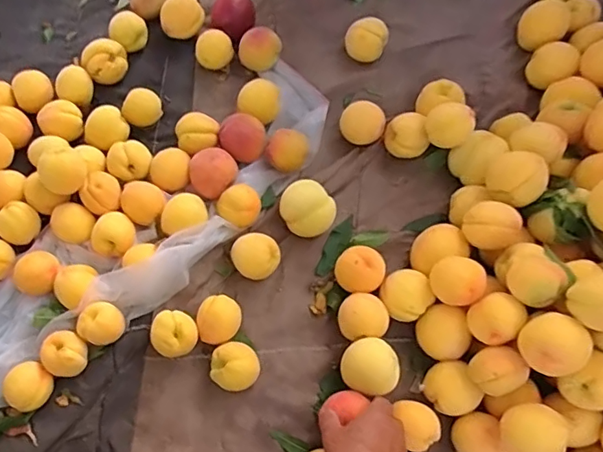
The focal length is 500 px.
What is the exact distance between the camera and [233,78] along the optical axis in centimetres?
78.1

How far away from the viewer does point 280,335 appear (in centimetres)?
64.3

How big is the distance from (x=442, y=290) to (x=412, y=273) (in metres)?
0.04

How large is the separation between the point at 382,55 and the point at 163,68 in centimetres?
33.0

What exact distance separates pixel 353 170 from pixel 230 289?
9.69 inches

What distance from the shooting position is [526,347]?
0.55 m

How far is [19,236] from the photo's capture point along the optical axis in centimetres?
62.8

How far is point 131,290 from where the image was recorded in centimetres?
60.4

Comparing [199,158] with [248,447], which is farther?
[199,158]

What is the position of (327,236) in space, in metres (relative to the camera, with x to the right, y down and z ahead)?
(0.031, 0.017, 0.689)

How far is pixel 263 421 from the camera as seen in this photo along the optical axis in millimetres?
595

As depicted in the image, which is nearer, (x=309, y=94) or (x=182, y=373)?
(x=182, y=373)

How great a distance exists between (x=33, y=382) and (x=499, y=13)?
848 millimetres

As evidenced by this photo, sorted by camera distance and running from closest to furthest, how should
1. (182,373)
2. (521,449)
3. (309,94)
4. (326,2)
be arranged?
(521,449) < (182,373) < (309,94) < (326,2)

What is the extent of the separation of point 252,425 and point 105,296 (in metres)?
0.25

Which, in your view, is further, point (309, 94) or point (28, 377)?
point (309, 94)

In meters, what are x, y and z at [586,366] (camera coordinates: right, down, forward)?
(0.292, 0.149, 0.561)

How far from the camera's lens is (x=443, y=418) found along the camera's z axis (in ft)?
1.99

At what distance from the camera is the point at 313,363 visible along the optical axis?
24.95 inches

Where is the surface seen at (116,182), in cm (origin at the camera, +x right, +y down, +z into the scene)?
(-24.9, -5.8, 64.6)

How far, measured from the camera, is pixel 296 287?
66.4 centimetres

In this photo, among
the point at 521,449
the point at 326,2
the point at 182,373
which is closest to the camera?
the point at 521,449

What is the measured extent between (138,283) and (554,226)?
50.0cm
